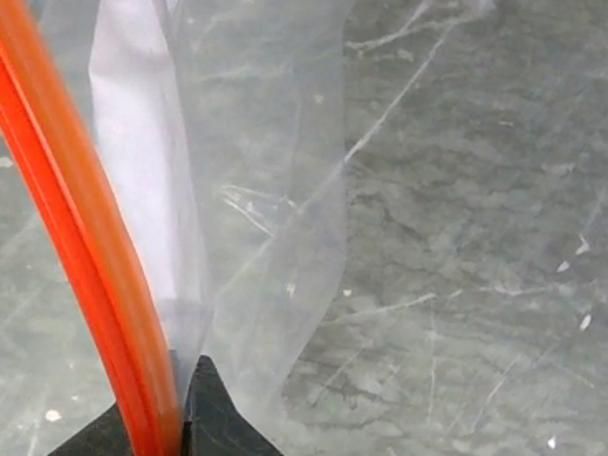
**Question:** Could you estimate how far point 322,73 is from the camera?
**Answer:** approx. 41.3 cm

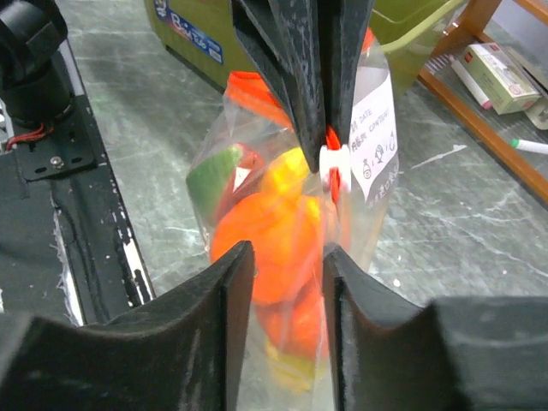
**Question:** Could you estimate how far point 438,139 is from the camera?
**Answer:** approx. 49.2 cm

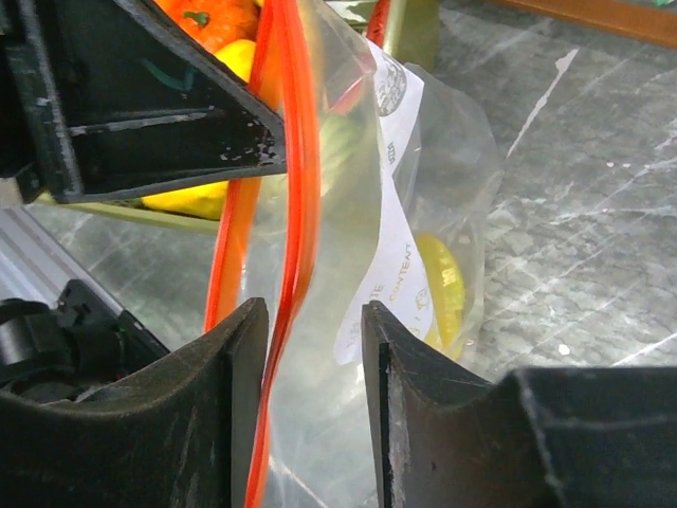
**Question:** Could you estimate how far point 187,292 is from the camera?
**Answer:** approx. 47.6 cm

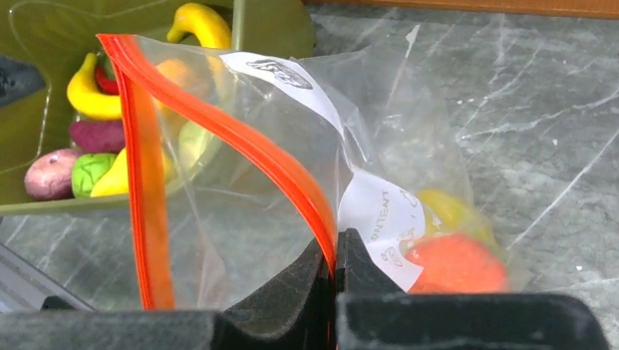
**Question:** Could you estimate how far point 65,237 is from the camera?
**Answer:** approx. 60.7 cm

